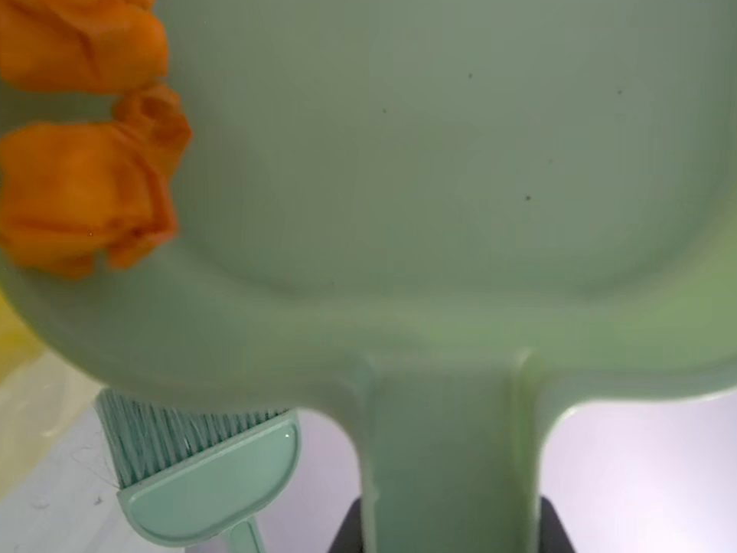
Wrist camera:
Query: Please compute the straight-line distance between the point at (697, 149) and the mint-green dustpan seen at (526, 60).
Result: About 3.6 cm.
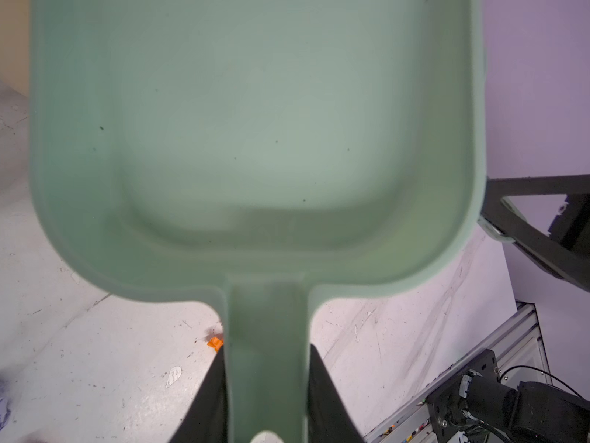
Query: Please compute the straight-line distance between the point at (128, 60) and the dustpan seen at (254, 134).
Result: About 4.8 cm.
